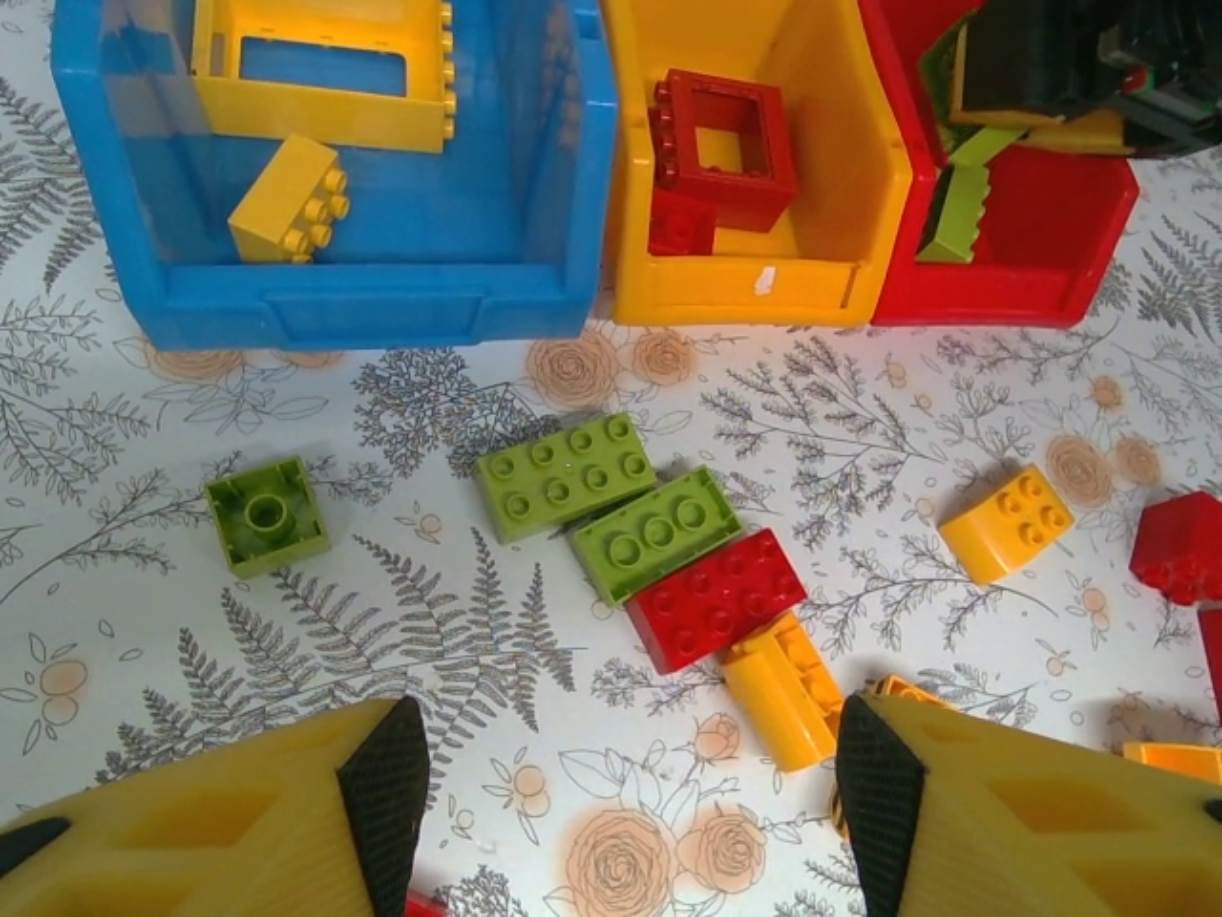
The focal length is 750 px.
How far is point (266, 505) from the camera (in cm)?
25.3
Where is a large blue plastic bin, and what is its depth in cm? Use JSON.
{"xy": [468, 243], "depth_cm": 32.5}
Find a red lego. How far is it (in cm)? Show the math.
Position in the image: (707, 606)
Opposite edges: (641, 641), (787, 564)
Apparent size = √((787 - 641)² + (641 - 564)²) = 165 px
Physical size ≈ 6.5 cm
Distance from the camera = focal length · physical size / apparent size = 750 · 6.5 / 165 = 29.5 cm
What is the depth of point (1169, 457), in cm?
39.0
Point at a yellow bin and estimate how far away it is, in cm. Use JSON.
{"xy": [812, 272], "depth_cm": 31.6}
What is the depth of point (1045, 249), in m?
0.372
